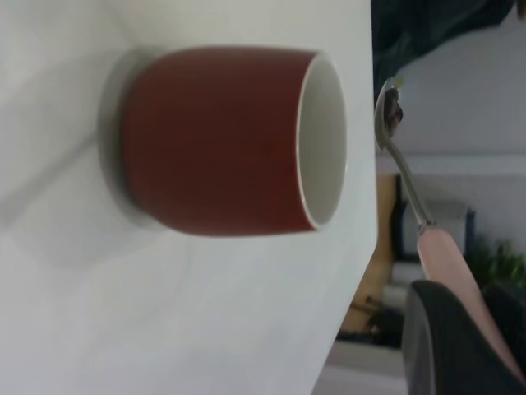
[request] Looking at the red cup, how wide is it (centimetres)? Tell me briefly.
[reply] My estimate is 11.3 cm.
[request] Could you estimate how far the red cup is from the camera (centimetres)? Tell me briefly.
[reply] The red cup sits about 20.4 cm away.
